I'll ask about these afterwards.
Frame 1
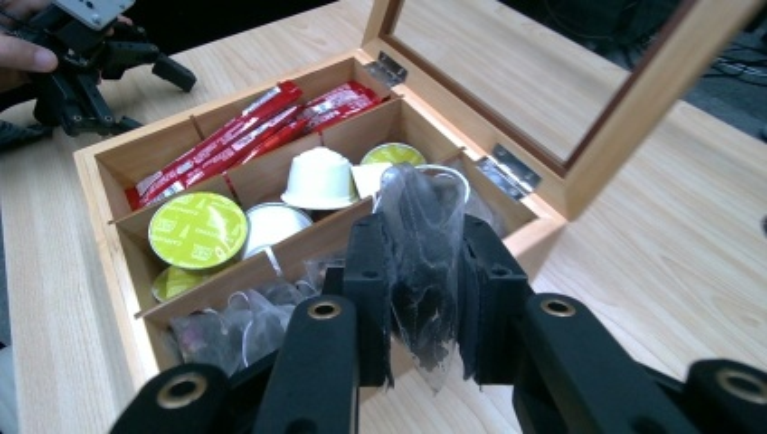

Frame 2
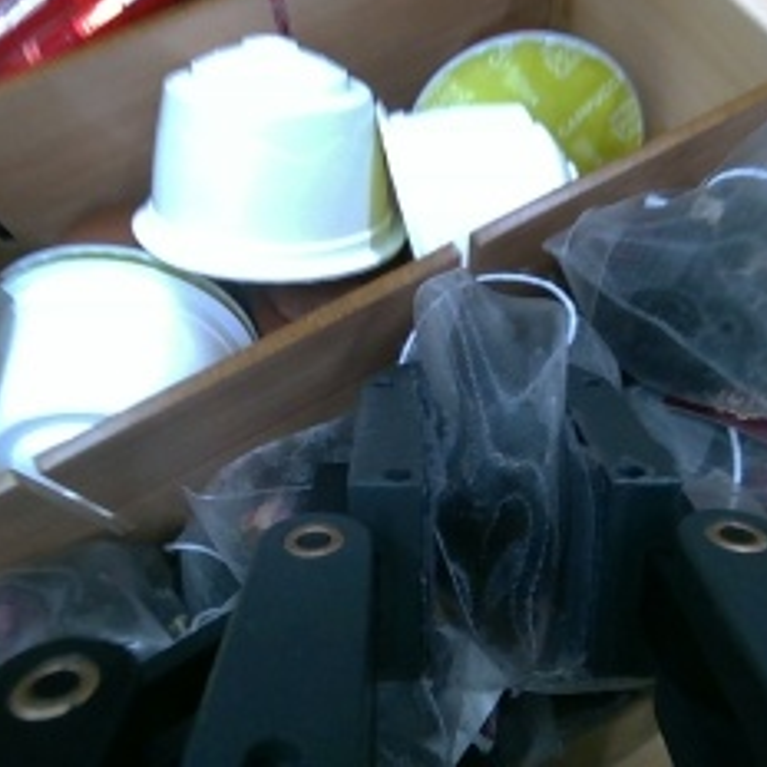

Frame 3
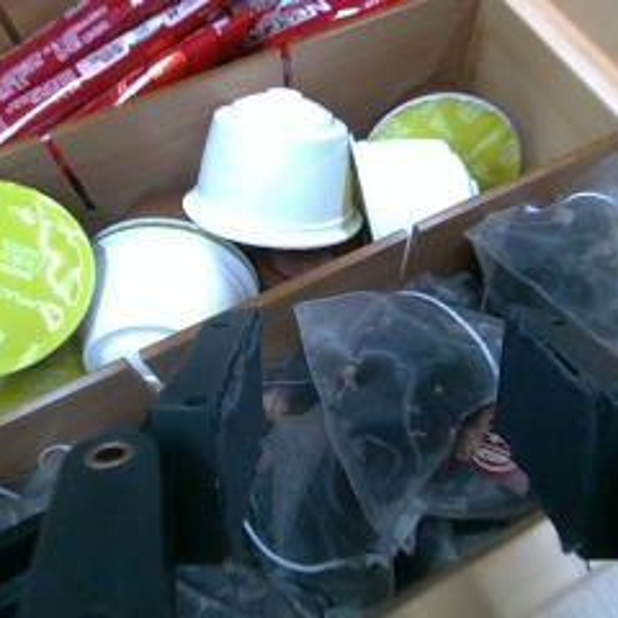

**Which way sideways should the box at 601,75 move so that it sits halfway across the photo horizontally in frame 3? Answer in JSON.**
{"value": "left"}

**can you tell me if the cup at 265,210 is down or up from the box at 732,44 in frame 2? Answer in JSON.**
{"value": "down"}

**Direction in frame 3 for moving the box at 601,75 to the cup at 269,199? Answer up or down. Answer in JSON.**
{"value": "down"}

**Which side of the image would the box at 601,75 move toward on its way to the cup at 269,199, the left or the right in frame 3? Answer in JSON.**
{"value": "left"}

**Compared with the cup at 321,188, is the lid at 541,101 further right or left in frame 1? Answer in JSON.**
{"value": "right"}

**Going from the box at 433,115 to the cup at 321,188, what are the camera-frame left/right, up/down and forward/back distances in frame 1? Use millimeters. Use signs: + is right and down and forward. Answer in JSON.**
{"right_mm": -75, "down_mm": 55, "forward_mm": -27}

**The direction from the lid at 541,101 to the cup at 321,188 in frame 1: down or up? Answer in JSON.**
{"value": "down"}

